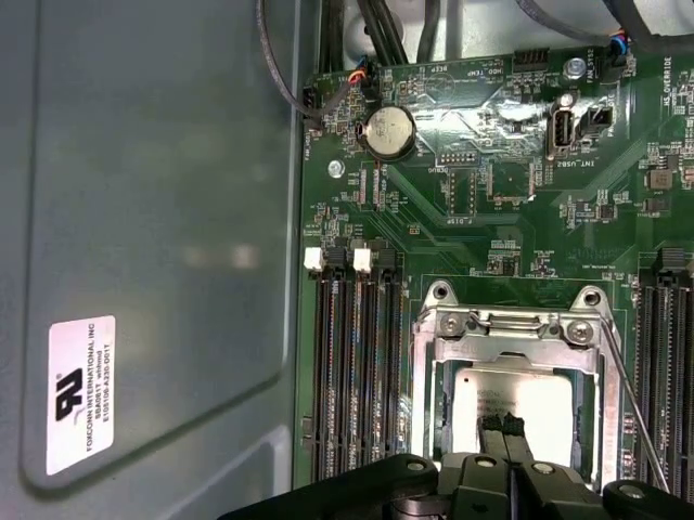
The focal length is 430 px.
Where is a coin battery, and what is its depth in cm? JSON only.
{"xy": [387, 132], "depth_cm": 17.2}
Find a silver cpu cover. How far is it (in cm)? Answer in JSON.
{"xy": [510, 326], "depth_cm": 15.7}
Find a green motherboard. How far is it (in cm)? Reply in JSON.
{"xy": [488, 217], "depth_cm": 16.5}
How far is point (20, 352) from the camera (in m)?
0.08
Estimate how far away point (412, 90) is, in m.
0.17
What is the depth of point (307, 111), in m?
0.17
